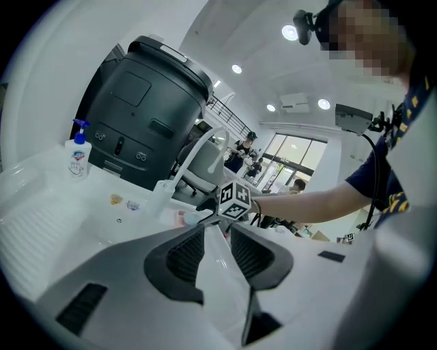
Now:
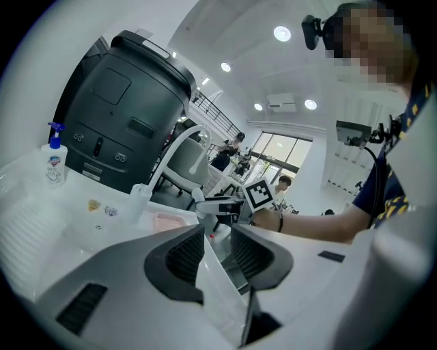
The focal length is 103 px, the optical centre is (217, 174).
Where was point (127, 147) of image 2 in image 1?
[148, 147]
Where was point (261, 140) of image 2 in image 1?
[275, 142]
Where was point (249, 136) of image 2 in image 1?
[262, 138]
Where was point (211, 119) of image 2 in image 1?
[223, 121]
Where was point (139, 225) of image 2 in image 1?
[160, 220]
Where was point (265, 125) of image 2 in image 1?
[278, 126]
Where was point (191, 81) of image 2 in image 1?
[208, 84]
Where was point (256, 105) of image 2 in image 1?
[269, 106]
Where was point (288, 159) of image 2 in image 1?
[302, 161]
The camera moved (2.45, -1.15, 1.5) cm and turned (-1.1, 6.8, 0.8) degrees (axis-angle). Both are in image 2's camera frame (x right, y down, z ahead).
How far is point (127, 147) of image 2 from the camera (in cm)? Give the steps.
In image 1: (148, 147)
Lens distortion: too large to triangulate
Depth: about 36.2 cm
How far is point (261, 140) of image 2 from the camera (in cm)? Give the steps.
In image 1: (275, 142)
Lens distortion: too large to triangulate
Depth: about 595.4 cm
